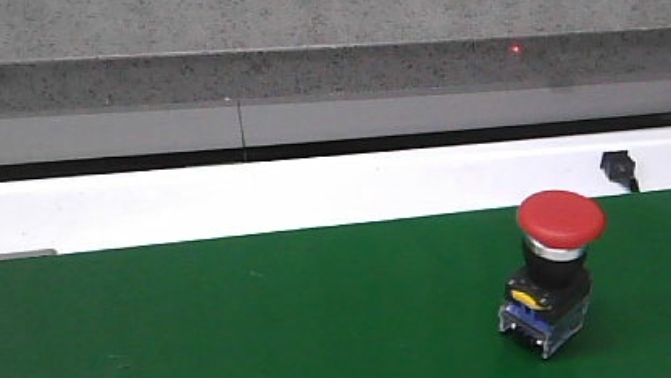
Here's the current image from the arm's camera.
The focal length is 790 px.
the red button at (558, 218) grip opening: 3.7 centimetres.
